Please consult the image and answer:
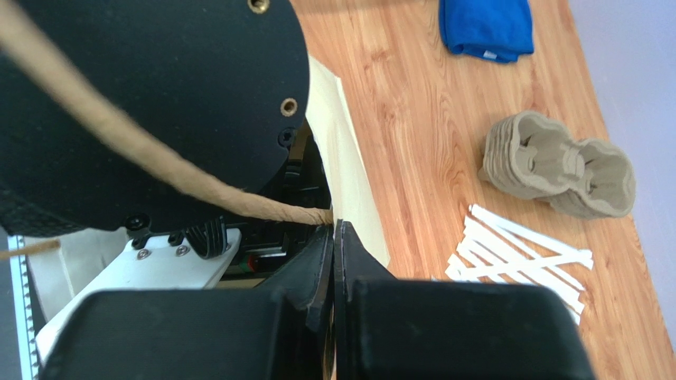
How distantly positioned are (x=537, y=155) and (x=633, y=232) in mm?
284

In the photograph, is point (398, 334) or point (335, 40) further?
point (335, 40)

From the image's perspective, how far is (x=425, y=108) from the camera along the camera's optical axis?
0.503m

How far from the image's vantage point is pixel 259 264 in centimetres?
15.4

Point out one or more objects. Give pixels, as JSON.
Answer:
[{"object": "rope handle", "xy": [158, 170]}]

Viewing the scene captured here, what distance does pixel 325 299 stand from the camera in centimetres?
7.8

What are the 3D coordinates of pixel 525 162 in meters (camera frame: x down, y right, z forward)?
(-0.038, 0.273, 0.482)

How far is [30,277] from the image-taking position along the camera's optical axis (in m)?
0.329

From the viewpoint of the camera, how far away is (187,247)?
153mm

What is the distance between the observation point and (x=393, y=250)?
0.452 metres

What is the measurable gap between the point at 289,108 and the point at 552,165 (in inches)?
18.49

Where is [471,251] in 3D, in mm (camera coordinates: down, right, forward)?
(90, 196, 484)

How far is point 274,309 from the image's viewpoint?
3.7 cm

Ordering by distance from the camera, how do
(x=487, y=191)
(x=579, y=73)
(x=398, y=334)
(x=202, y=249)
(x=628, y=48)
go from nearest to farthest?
(x=398, y=334) → (x=202, y=249) → (x=487, y=191) → (x=628, y=48) → (x=579, y=73)

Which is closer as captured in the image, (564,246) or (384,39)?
(384,39)

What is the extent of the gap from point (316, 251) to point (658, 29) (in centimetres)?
70.8

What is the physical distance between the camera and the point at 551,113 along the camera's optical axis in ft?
1.892

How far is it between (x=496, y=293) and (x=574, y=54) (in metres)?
0.766
